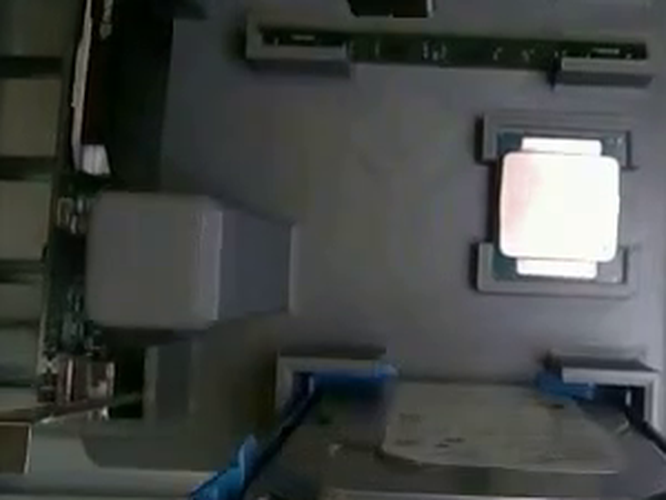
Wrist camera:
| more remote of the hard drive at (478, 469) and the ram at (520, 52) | The ram. |
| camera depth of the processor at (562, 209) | 30.3 centimeters. |
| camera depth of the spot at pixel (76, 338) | 26.9 centimeters. |
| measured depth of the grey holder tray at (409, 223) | 32.3 centimeters. |
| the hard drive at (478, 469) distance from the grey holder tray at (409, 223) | 13.9 centimeters. |
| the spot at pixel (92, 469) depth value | 34.5 centimeters. |
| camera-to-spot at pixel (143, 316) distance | 19.2 centimeters. |
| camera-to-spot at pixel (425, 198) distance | 32.2 centimeters. |
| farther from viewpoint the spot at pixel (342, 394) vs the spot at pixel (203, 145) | The spot at pixel (203, 145). |
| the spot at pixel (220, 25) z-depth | 33.3 centimeters. |
